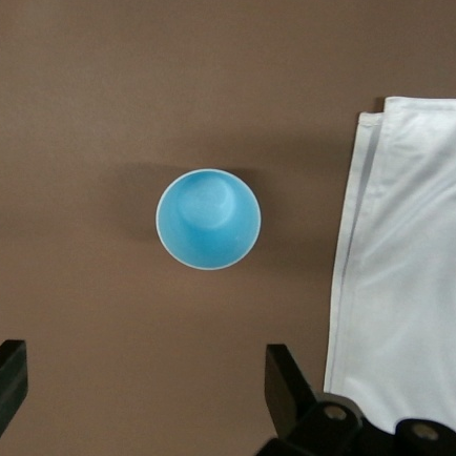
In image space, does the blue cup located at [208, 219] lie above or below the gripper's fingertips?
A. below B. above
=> B
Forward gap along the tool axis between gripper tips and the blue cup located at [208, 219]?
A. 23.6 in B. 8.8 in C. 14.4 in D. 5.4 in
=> B
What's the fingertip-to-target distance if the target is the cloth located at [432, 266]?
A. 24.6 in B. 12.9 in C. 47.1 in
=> B
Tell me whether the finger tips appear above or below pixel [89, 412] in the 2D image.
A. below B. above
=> B
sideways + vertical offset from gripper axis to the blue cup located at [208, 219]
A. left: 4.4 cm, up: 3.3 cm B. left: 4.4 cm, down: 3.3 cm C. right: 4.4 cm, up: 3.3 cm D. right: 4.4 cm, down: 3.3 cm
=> C
